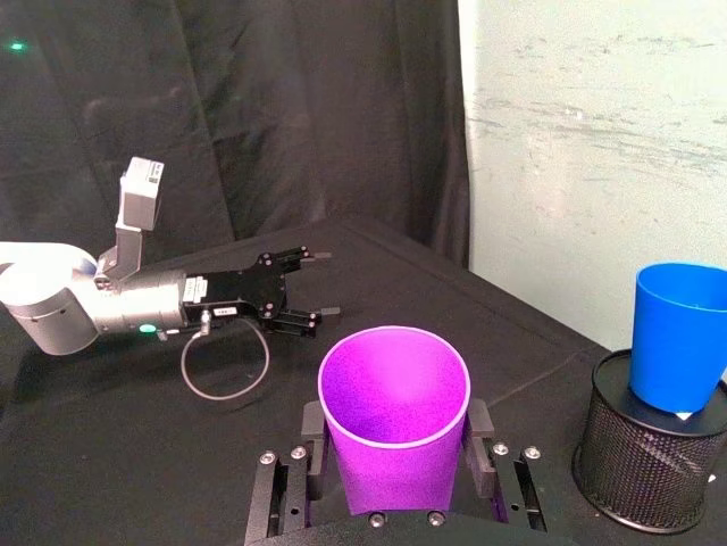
Input: does the blue cup at x=680, y=334 sit closer to the lens than the purple cup at x=394, y=427 does
Reply YES or NO.
Output: NO
Input: From where the camera stands, is the spot at x=150, y=248 or the spot at x=351, y=191 closer?
Output: the spot at x=150, y=248
Input: Given 3 inches, is the spot at x=300, y=510 nearer the camera than that? Reply YES or NO.
Output: NO
Input: distance from camera to the spot at x=688, y=25? Measure in inches.
Output: 22.0 inches
Input: Range to the spot at x=590, y=440? Measure in inches.
Output: 12.8 inches
